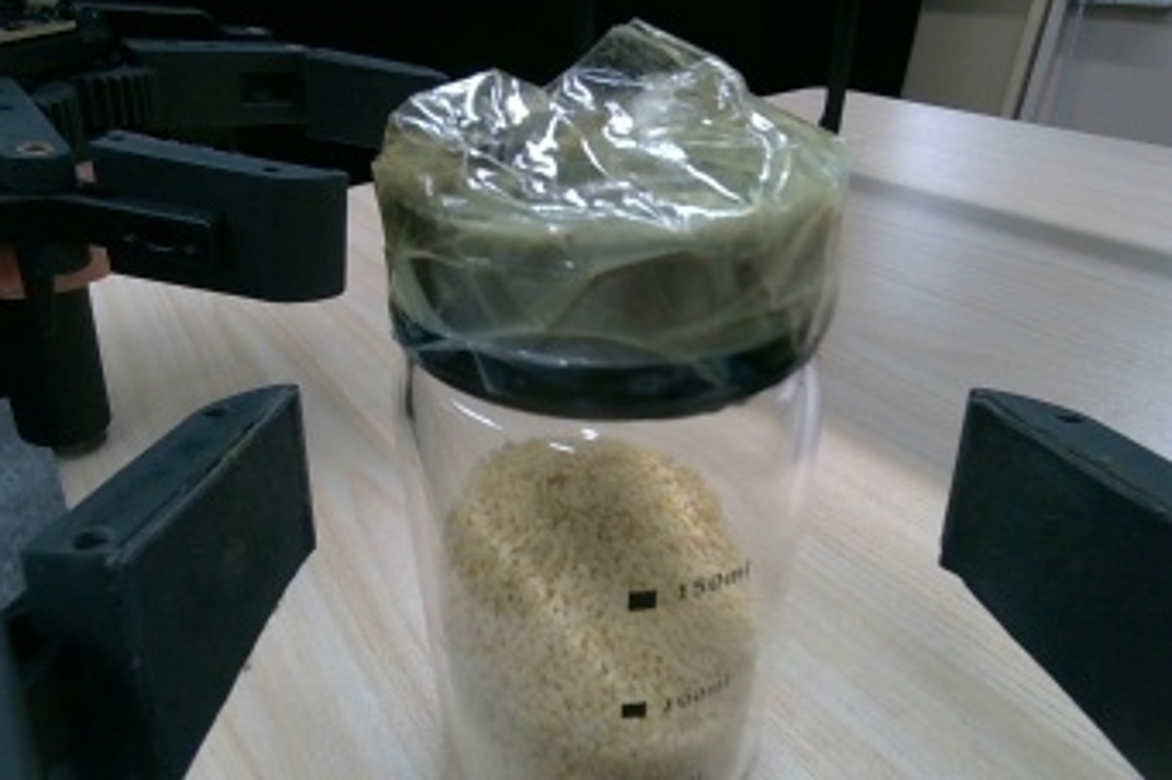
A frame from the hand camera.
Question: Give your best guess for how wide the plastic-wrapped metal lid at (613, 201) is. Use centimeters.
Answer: Somewhere near 4.7 cm.

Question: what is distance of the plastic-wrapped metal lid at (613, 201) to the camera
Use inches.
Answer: Looks like 2.7 in.

